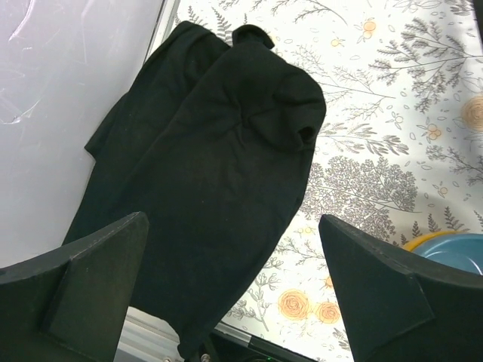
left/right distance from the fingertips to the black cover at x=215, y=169 Left: 2.3 centimetres
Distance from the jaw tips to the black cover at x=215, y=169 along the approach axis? About 15.7 centimetres
